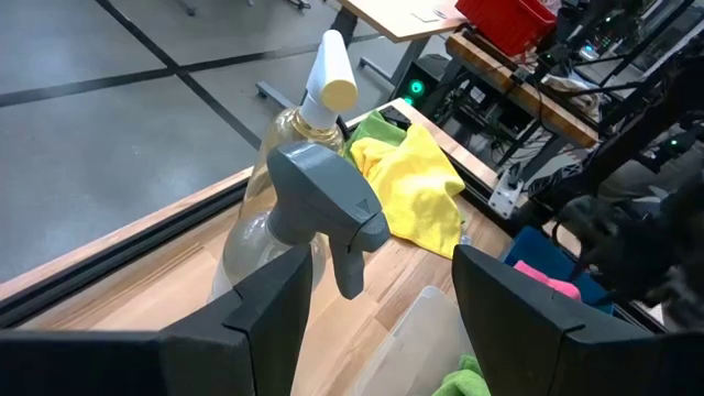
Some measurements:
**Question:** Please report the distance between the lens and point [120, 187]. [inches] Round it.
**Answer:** Close to 55 in.

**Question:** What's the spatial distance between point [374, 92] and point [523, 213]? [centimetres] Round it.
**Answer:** I'd say 235 cm.

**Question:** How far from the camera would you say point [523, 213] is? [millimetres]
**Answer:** Point [523, 213] sits about 702 mm away.

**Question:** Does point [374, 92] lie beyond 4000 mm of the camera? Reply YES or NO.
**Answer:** NO

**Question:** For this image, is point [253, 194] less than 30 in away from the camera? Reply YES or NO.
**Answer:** YES

